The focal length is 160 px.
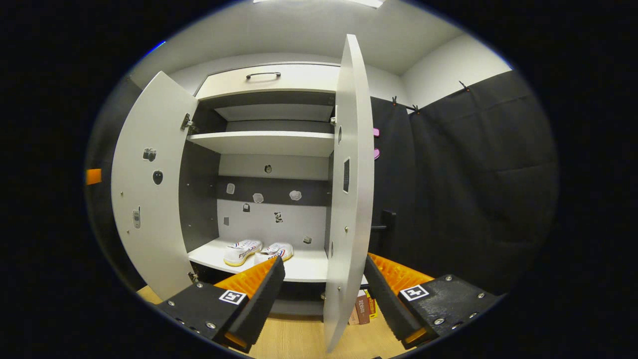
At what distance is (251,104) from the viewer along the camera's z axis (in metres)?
0.440

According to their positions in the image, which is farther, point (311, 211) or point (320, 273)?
point (311, 211)

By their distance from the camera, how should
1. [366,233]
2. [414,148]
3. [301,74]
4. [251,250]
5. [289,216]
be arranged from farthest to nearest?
[414,148] > [289,216] > [251,250] > [301,74] > [366,233]

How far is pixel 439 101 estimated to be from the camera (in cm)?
62.4

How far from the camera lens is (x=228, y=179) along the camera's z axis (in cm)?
64.1

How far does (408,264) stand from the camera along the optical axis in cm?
74.6

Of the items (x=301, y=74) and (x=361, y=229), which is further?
(x=301, y=74)

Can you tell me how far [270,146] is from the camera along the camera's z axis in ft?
1.589

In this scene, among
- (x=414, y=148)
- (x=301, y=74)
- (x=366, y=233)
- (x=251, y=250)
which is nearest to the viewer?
(x=366, y=233)

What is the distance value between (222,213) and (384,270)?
29.05 inches

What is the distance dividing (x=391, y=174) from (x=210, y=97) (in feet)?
2.932

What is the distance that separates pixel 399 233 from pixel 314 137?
0.737 metres

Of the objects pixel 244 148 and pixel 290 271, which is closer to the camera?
pixel 290 271

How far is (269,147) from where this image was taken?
49.9 cm

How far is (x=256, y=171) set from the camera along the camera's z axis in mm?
657

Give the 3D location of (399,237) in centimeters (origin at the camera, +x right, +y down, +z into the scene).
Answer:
(44.1, 33.6, 76.3)

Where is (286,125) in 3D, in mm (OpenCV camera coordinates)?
(-142, -276, 626)

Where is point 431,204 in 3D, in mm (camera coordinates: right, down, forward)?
(600, 129, 704)

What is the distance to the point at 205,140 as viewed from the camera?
397 mm

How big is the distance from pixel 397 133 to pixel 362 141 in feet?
2.783

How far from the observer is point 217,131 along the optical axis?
53.9cm

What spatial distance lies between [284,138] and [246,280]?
0.381 meters

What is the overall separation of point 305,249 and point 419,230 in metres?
0.640
